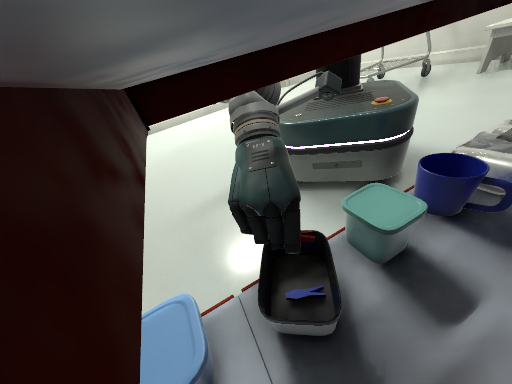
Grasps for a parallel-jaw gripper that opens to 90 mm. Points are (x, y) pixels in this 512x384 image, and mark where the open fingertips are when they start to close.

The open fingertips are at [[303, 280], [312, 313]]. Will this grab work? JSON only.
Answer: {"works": true}

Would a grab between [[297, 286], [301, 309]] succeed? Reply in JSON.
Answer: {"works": true}

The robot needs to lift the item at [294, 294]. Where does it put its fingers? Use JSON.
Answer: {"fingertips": [[303, 284], [310, 308]]}

